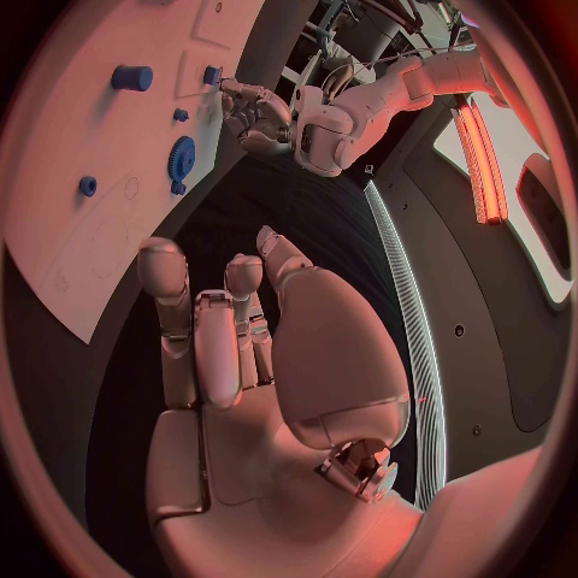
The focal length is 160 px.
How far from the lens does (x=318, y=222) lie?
53.63 inches

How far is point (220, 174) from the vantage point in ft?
1.496

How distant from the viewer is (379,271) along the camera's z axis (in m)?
1.698

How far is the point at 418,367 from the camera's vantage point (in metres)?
1.205

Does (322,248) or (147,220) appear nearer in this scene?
(147,220)

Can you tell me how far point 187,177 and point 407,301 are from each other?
212.8 cm

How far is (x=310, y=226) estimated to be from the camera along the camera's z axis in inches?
49.49

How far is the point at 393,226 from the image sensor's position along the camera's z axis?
6.622ft

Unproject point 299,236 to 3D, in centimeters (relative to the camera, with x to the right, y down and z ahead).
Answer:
(10.5, -29.4, 112.9)

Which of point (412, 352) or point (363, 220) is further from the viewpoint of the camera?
point (363, 220)

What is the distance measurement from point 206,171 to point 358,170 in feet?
10.592

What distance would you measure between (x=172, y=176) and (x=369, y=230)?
2.346 m

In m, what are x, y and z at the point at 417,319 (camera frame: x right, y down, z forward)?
(1.445, 0.277, 1.400)

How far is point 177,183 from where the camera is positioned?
21.7 centimetres

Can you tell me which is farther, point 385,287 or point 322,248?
point 385,287

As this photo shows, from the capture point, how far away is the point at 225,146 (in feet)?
1.269

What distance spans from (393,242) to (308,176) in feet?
4.630

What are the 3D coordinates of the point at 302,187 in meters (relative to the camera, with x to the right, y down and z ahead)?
(0.181, -0.800, 1.479)

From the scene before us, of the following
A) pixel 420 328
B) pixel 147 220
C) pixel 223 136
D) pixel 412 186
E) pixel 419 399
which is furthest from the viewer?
pixel 412 186

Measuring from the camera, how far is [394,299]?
5.383 ft

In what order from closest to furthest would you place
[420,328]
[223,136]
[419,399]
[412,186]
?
[223,136], [419,399], [420,328], [412,186]

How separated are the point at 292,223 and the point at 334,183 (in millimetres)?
1367

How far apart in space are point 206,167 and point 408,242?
2295mm
